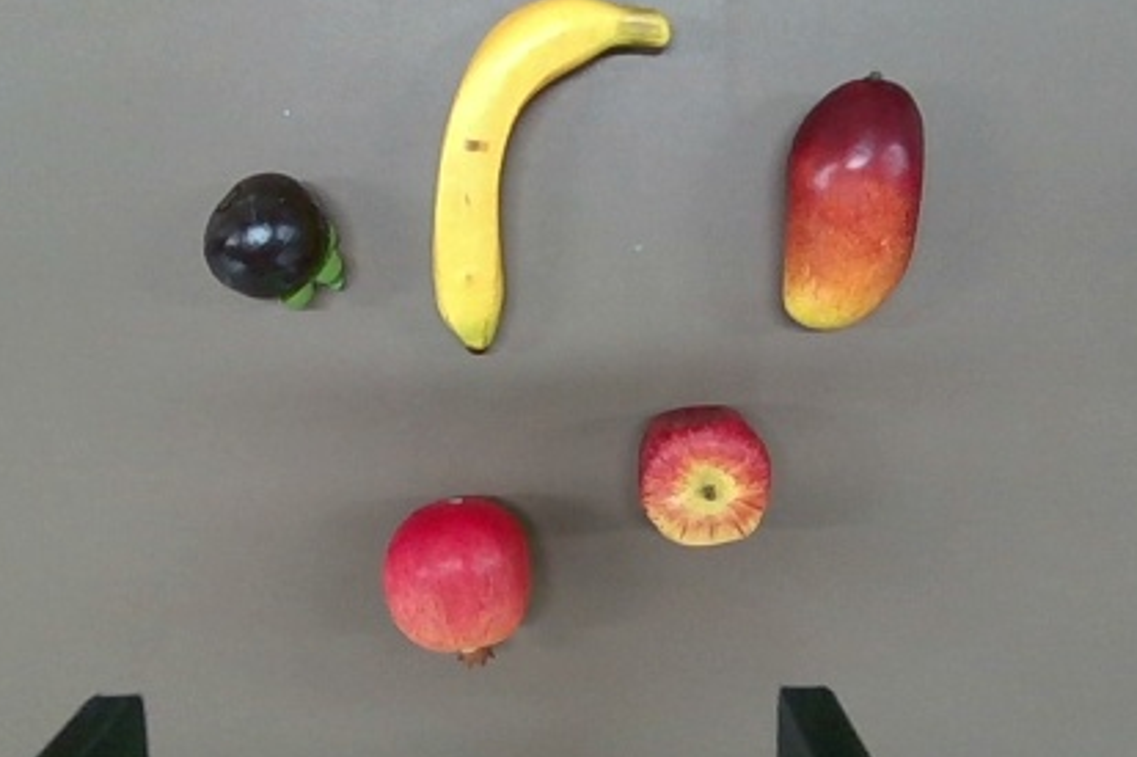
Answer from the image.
If a scanner bar swept this photo starting at its right side, which would it pass over later, the banana or the fruit @ column 854, row 161? Format: JSON
Answer:
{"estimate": "the banana"}
Reading the image from its top edge downward, does the banana come before the fruit @ column 854, row 161? Format: JSON
Answer:
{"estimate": "yes"}
From the camera, which is not to the right of the other, the banana or the fruit @ column 854, row 161? Format: JSON
Answer:
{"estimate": "the banana"}
